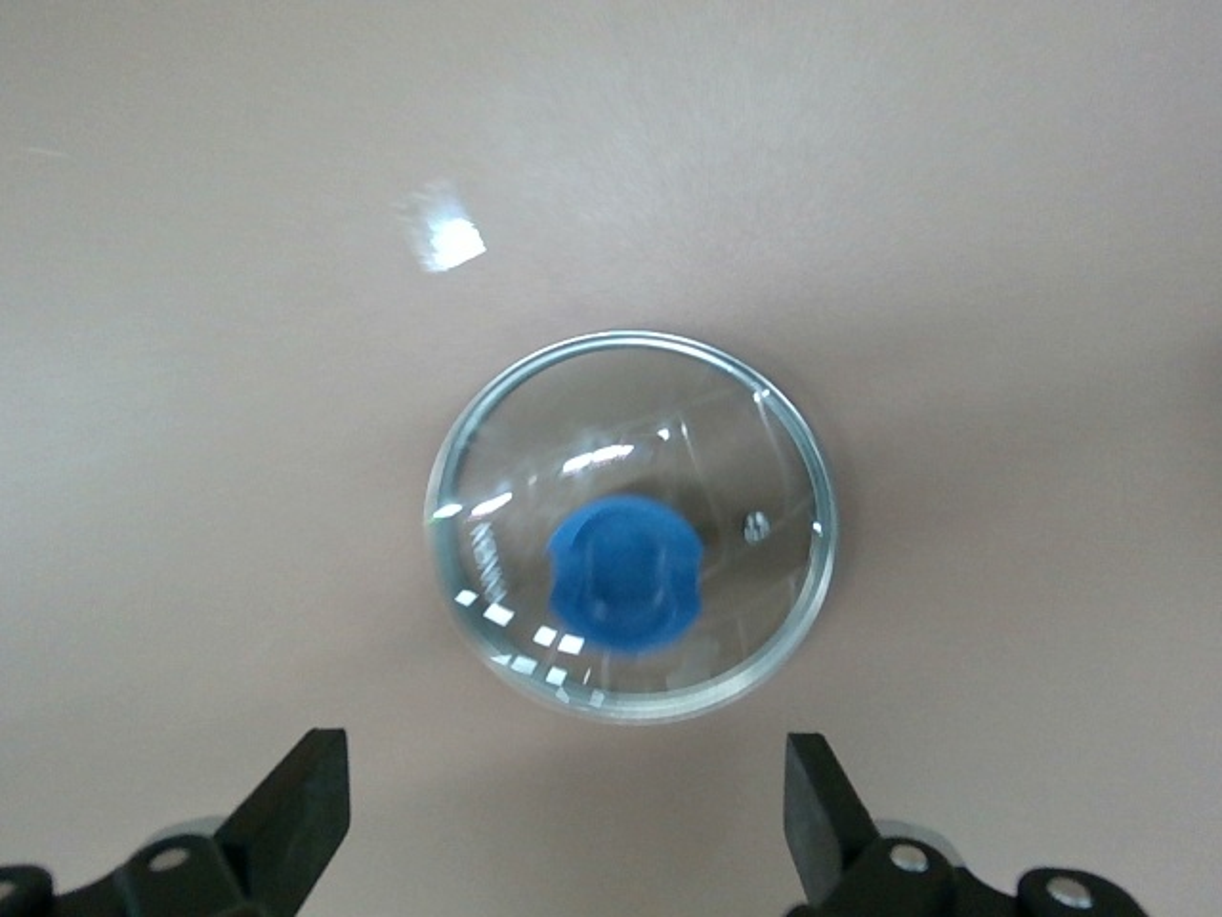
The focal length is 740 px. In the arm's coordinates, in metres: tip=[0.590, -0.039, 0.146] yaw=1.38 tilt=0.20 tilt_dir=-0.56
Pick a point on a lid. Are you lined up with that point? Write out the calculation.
Lid: at (631, 511)
Spot straight below the gripper: (610, 554)
Error right in the image ≈ 0.007 m
Error up in the image ≈ 0.016 m
Image right, in the arm's axes = (cos(yaw), sin(yaw)) = (cos(1.38), sin(1.38)) = (0.190, 0.982)
Image up, in the arm's axes = (-sin(yaw), cos(yaw)) = (-0.982, 0.190)
Move = error right × image right + error up × image up = 0.007 × (0.190, 0.982) + 0.016 × (-0.982, 0.190) = (-0.014, 0.010) m
Target = tip + move = (0.590, -0.039) + (-0.014, 0.010) = (0.576, -0.029) m
Distance to move = √((-0.014)² + 0.010²) = 0.017 m
Lined up (within 0.02 m)? 0.017 < 0.02, so yes
